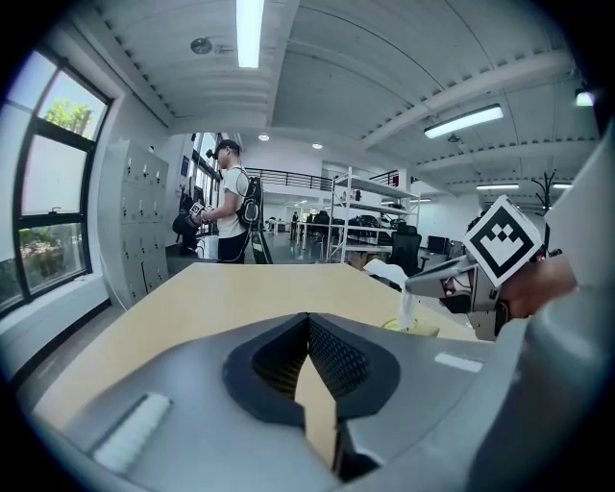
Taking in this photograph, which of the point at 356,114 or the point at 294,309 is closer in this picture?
the point at 294,309

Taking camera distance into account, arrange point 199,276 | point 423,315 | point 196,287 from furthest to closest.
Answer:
point 199,276, point 196,287, point 423,315

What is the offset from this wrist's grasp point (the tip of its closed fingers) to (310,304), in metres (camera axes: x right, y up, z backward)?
(0.006, -0.140, -0.344)

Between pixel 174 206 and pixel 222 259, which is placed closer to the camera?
pixel 222 259

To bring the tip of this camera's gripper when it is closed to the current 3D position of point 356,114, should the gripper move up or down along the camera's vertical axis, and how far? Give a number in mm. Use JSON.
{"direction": "up", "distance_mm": 2135}

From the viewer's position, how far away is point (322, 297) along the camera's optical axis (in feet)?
1.636

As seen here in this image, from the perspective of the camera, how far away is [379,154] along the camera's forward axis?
8.815ft

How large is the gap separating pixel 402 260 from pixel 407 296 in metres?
2.300

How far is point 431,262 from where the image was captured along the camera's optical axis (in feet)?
12.120

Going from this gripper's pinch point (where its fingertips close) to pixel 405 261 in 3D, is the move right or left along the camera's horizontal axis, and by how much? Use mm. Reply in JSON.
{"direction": "right", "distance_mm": 1545}

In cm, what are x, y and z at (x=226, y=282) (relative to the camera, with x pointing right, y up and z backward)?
(-33.4, -15.4, -55.0)

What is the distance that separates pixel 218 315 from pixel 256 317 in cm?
10.5

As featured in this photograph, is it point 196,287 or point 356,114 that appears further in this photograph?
point 356,114

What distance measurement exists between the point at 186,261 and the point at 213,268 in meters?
2.006

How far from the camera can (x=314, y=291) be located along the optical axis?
54.3 cm

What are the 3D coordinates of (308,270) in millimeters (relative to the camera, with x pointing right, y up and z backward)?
(12, -140, -790)

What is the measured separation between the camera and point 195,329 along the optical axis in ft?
0.886

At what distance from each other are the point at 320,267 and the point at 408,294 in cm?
67.9

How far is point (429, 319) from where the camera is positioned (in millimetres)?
343

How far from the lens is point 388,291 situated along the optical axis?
55.0 centimetres

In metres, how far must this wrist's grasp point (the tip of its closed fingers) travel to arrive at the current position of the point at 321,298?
0.410

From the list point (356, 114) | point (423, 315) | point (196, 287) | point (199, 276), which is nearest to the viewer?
point (423, 315)

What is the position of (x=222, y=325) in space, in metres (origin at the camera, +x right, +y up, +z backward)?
(-0.210, -0.201, -0.307)

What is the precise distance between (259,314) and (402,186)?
13.389 feet

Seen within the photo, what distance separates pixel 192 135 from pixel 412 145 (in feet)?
15.801

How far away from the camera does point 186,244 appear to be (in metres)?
2.297

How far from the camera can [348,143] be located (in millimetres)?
2509
